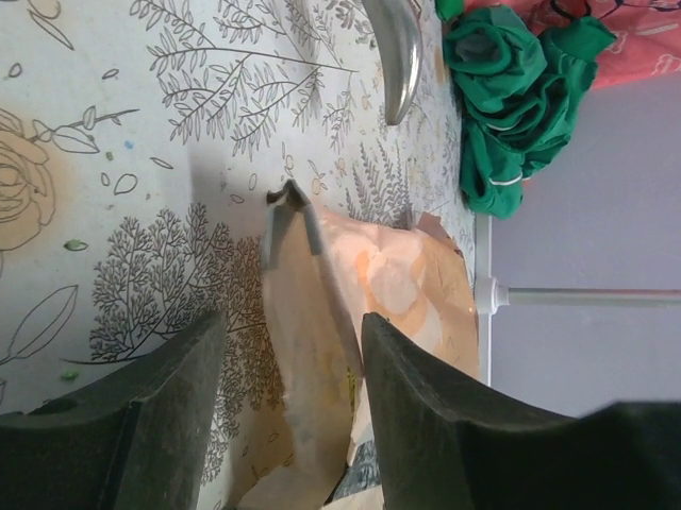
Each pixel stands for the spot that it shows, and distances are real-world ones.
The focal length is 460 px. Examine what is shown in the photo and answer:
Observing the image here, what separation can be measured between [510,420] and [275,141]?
0.481 feet

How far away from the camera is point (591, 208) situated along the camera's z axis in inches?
28.57

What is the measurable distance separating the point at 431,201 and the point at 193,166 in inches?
12.97

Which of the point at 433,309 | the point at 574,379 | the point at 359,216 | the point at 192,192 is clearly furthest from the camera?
the point at 574,379

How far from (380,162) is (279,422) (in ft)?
0.597

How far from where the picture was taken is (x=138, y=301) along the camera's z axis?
0.393ft

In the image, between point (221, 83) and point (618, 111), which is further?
point (618, 111)

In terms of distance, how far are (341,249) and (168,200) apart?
71 mm

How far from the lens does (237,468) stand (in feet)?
0.527

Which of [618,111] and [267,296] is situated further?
[618,111]

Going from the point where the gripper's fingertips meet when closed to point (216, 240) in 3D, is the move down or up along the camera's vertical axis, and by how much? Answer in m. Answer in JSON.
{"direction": "up", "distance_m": 0.025}

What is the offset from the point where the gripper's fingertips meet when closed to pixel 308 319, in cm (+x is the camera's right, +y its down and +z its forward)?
(0.4, 0.1, 0.3)

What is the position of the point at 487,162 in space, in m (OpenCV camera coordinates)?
(0.183, -0.117, 0.591)

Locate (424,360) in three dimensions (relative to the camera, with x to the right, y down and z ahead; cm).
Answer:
(1.8, 2.3, 10.1)

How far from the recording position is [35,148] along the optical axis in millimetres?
94

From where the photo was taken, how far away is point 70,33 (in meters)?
0.101

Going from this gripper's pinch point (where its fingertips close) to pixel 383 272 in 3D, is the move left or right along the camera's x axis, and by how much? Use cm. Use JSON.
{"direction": "right", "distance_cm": 3.4}

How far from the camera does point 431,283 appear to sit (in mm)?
251

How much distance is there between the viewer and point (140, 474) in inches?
2.59

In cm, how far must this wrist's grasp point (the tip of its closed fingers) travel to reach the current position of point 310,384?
2.3

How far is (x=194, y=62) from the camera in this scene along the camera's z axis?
14.0 centimetres

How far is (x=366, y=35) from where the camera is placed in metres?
0.281

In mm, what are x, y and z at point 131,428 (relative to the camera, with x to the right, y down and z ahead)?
(-30, 25, 62)

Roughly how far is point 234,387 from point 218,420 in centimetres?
1.3

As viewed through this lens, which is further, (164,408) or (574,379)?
(574,379)

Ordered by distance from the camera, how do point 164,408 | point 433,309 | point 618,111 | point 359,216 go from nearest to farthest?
point 164,408 < point 433,309 < point 359,216 < point 618,111

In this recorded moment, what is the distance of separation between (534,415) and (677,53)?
737 millimetres
